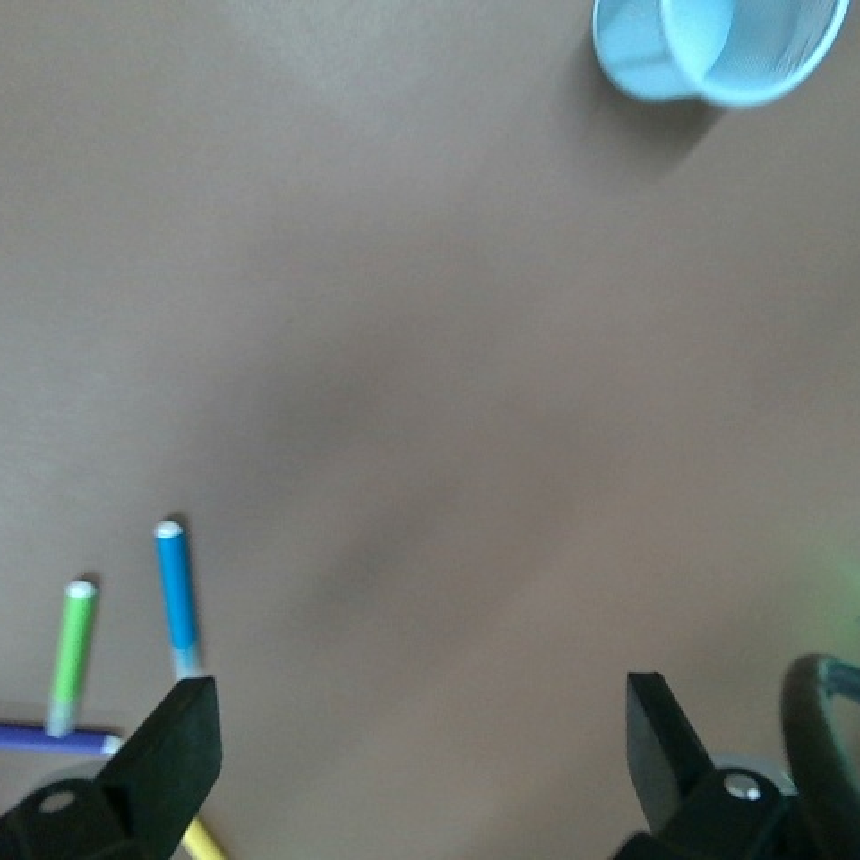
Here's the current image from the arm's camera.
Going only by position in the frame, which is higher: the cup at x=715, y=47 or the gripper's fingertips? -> the cup at x=715, y=47
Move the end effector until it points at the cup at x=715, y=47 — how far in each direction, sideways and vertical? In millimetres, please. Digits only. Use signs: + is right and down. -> [+153, -250]
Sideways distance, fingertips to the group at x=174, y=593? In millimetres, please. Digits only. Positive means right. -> -186
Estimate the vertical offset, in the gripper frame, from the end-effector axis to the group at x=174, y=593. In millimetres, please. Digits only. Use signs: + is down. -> +85
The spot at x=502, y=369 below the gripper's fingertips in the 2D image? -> no
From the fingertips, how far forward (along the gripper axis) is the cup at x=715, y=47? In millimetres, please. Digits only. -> 253
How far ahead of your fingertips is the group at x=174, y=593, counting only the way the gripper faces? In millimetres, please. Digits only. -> 300
